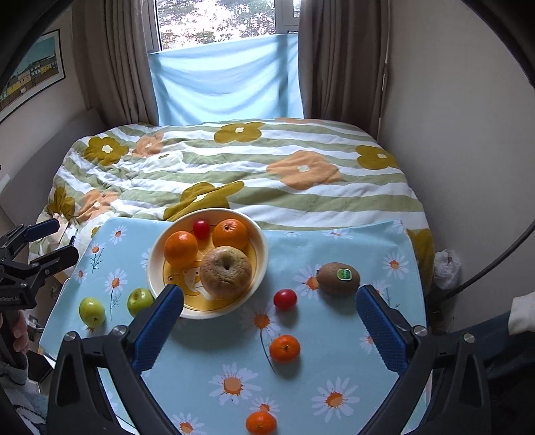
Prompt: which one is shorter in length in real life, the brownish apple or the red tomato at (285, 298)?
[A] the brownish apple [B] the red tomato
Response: B

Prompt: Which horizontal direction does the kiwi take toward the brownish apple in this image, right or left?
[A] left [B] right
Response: A

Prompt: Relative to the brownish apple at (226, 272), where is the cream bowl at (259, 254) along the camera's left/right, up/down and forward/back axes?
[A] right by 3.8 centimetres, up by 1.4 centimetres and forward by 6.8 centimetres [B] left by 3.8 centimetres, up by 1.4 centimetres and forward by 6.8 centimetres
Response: A

